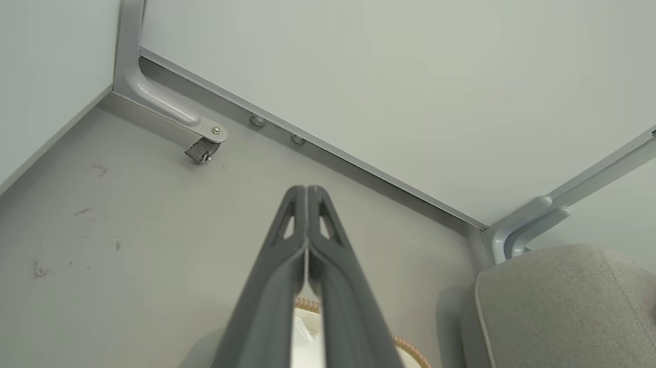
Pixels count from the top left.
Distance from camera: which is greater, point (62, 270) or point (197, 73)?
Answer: point (197, 73)
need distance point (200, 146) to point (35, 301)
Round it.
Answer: about 0.33 meters
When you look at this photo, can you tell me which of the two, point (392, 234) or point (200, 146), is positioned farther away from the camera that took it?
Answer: point (392, 234)
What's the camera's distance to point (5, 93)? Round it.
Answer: about 0.29 meters
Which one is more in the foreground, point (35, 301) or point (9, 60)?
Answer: point (9, 60)
